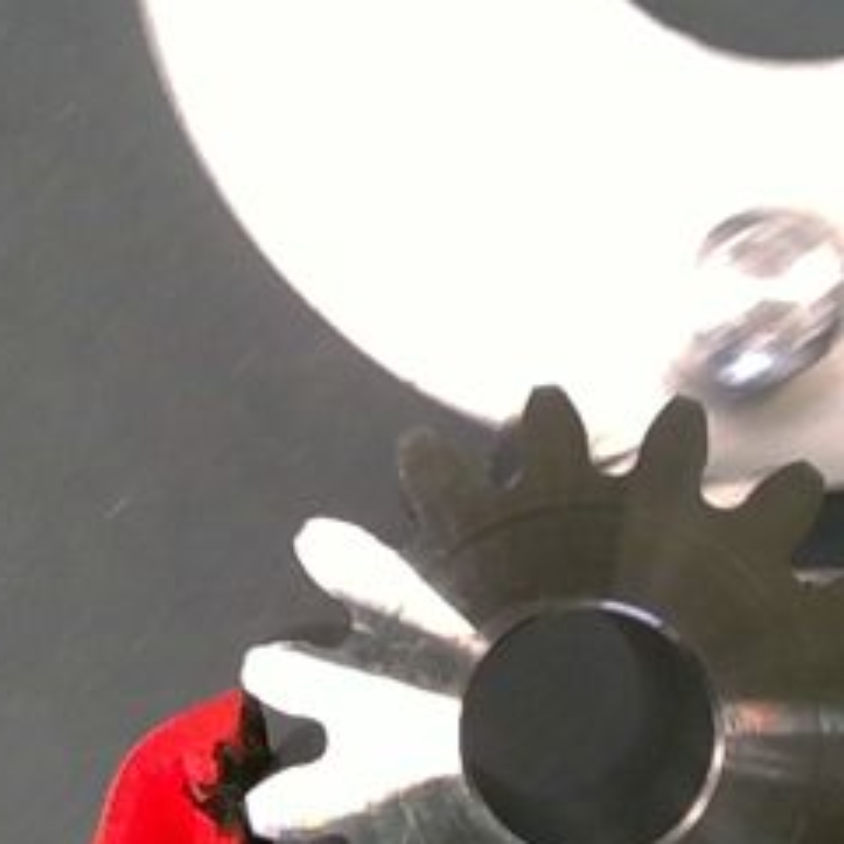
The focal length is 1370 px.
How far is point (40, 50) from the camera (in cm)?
14.6
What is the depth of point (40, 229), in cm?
14.5
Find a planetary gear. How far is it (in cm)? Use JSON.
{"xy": [597, 618], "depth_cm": 8.1}
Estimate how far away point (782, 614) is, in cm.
8.1
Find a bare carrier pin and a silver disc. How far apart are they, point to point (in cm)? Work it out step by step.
Bare carrier pin: pixel (768, 292), depth ≈ 13.5 cm
Silver disc: pixel (400, 99), depth ≈ 13.9 cm
Offset across the image ≈ 4.2 cm
Depth offset = 13.9 − 13.5 = 0.4 cm
Total distance = √(offset across the image² + depth offset²) = √(4.2² + 0.4²) = 4.2 cm
